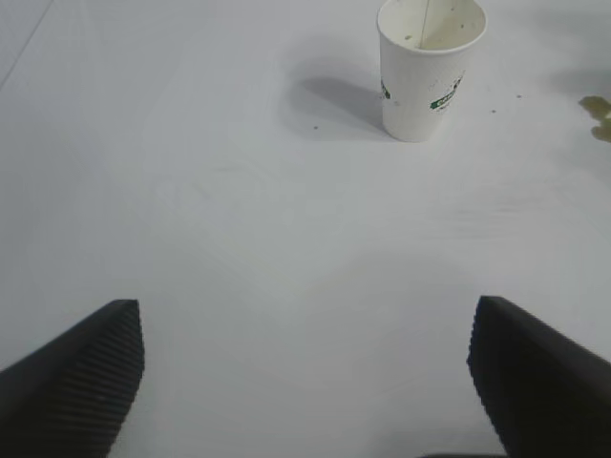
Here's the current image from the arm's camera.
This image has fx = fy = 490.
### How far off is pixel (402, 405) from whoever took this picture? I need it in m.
0.358m from the camera.

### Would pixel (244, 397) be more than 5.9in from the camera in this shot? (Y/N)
Y

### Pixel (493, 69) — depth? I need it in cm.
55.2cm, roughly.

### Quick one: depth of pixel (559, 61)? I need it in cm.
Roughly 55.6cm.

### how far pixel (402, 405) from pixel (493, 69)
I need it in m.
0.383m

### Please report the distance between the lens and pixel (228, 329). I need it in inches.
Around 15.5in.

